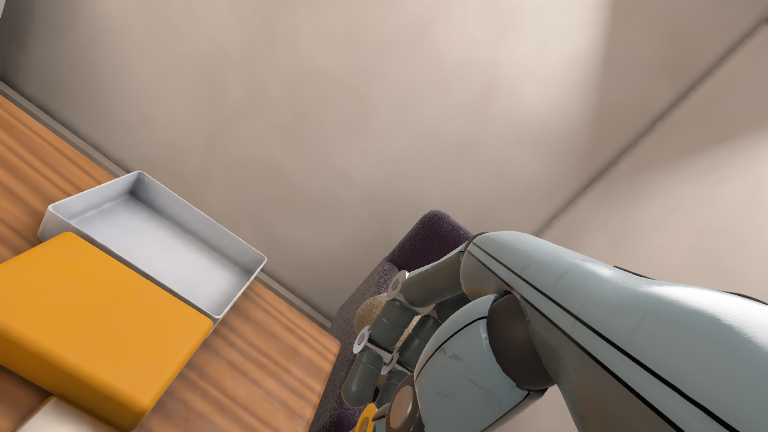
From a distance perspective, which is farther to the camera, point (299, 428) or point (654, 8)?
point (654, 8)

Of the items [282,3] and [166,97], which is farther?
[166,97]

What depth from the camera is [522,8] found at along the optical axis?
4.206 feet

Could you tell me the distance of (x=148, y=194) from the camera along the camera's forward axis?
0.68 meters

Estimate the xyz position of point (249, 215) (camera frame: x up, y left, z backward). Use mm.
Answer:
(2, 573, -1694)

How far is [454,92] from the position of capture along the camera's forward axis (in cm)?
140.1

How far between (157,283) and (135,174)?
9.21 inches

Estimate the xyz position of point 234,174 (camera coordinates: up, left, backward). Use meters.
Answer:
(0.171, 0.616, -1.639)

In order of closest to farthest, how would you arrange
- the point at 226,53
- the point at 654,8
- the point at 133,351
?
1. the point at 133,351
2. the point at 654,8
3. the point at 226,53

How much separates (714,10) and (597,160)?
534 millimetres

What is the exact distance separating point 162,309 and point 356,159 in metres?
1.10

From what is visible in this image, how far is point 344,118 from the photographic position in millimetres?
1491

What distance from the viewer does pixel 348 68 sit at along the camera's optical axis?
56.17 inches

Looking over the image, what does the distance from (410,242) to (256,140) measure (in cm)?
74.1

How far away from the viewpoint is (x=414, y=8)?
1329 mm

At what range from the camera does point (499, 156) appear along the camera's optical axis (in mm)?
1453

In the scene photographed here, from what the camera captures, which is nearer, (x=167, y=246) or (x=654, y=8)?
(x=167, y=246)

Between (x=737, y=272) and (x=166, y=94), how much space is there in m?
1.82

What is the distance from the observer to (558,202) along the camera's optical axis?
58.21 inches

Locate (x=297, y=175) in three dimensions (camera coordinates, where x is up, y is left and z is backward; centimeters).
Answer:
(16.3, 34.8, -159.8)

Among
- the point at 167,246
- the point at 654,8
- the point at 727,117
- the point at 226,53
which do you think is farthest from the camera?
the point at 226,53

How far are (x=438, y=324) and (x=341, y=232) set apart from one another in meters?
1.46

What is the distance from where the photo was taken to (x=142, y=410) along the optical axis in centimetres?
40.7
